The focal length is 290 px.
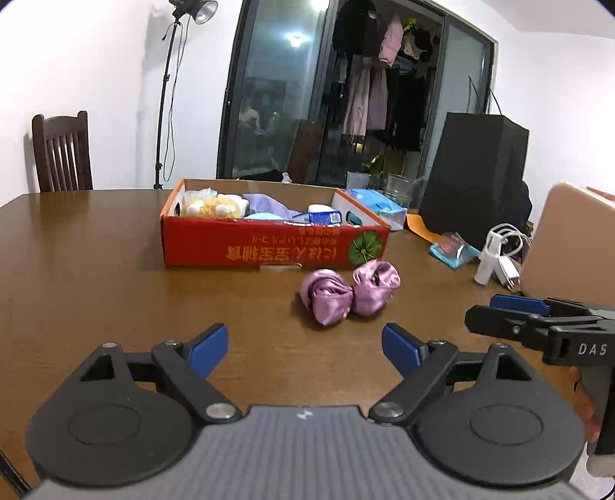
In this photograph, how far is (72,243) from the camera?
1.162ft

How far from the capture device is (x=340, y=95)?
117.06 inches

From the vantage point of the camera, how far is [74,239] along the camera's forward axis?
365 mm

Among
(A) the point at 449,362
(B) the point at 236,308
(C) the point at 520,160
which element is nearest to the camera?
(A) the point at 449,362

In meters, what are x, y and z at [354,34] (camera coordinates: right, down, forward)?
(0.440, -2.066, 2.057)

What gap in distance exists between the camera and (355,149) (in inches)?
139.65

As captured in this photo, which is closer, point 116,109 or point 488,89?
point 116,109

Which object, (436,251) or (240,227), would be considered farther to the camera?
(436,251)

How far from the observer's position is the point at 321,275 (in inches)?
12.30

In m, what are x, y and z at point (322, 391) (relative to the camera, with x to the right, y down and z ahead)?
(0.013, 0.113, 0.223)

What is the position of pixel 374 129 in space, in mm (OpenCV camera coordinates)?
(774, -1465, 3019)

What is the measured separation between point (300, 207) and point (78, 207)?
504 millimetres

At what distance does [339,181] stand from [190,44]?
268.2 centimetres

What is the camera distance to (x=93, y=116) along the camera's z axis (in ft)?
3.157

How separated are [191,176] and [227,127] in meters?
0.415

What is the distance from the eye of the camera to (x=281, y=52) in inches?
65.61

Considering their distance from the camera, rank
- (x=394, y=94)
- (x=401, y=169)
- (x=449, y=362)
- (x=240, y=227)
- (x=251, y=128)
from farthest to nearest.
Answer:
(x=401, y=169) > (x=394, y=94) > (x=251, y=128) > (x=240, y=227) > (x=449, y=362)

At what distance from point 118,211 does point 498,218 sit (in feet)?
2.669

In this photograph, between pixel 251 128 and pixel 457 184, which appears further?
pixel 251 128

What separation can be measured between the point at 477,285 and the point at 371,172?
11.687 ft

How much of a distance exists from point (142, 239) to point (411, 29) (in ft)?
10.366

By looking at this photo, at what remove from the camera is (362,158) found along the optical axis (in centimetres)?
363.5

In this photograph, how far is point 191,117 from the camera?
1.604 m
